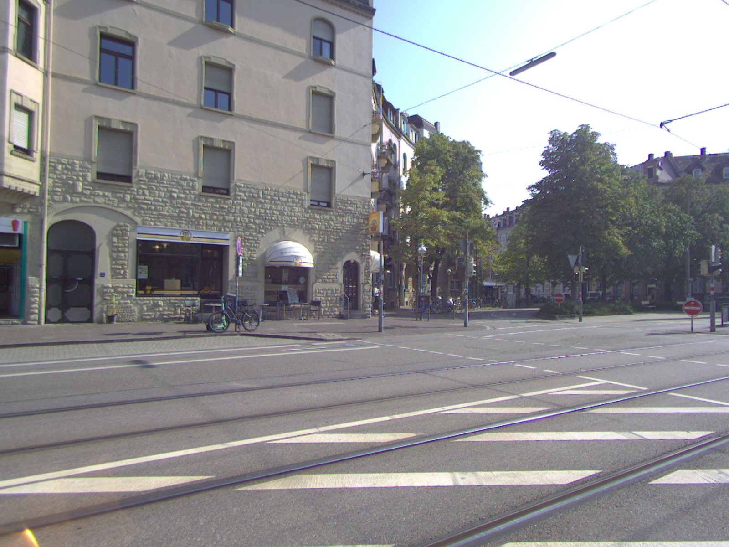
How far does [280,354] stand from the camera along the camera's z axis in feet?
34.7

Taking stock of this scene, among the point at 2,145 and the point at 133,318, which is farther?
the point at 133,318

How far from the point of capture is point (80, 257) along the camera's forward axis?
637 inches

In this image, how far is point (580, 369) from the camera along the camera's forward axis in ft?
27.0

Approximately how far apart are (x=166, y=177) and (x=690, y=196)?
4679 centimetres

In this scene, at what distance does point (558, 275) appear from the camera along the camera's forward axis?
112 feet

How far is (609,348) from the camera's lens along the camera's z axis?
11.8 metres

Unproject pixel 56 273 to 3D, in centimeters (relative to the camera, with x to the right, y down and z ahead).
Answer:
(-1100, 0, 1572)

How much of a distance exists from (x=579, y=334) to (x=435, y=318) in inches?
330

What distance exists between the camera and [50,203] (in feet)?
50.8

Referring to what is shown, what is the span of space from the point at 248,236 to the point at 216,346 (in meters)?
8.13

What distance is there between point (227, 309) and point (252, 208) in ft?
19.6

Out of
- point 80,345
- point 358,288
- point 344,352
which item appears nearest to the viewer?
point 344,352

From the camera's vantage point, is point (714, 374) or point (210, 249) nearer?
point (714, 374)

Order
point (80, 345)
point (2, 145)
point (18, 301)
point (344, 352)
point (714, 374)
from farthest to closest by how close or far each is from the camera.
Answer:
point (18, 301)
point (2, 145)
point (80, 345)
point (344, 352)
point (714, 374)

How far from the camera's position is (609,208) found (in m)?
33.2

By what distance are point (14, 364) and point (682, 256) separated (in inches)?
1797

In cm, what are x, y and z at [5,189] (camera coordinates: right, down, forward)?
(-1172, -263, 1434)

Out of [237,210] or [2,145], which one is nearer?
[2,145]

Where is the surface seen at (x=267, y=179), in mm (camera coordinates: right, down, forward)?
(-4357, -4031, 20030)

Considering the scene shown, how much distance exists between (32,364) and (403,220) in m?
22.2

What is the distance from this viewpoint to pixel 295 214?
20.7 m

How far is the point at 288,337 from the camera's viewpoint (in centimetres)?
1439
